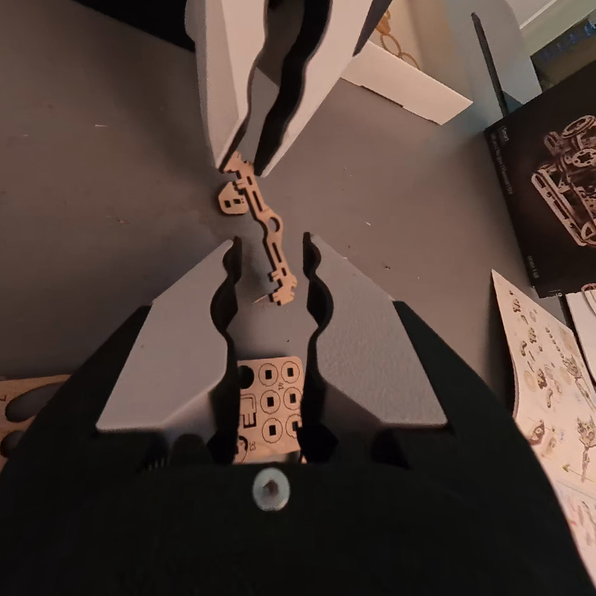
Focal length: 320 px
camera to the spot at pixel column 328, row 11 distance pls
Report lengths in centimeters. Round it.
About 11 centimeters
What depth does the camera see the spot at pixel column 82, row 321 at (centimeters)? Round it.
About 12 centimeters
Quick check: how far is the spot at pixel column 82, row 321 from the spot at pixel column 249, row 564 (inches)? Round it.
About 4 inches
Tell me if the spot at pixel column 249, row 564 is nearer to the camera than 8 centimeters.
Yes
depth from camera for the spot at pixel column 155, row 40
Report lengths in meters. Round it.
About 0.16 meters
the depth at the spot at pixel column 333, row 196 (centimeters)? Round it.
About 22 centimeters
